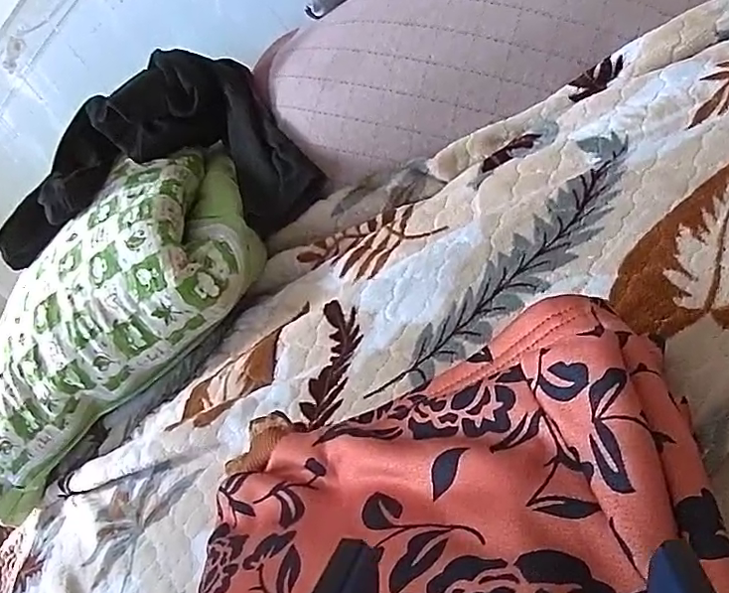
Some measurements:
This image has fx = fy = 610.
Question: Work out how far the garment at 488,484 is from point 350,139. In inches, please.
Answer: 17.4 inches

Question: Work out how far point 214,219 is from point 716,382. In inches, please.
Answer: 20.3 inches

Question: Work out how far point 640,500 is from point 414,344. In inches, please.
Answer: 9.4 inches

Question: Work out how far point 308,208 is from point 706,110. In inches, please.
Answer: 15.1 inches

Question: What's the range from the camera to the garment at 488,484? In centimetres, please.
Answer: 20.3 centimetres

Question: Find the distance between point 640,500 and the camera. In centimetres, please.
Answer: 15.6 centimetres

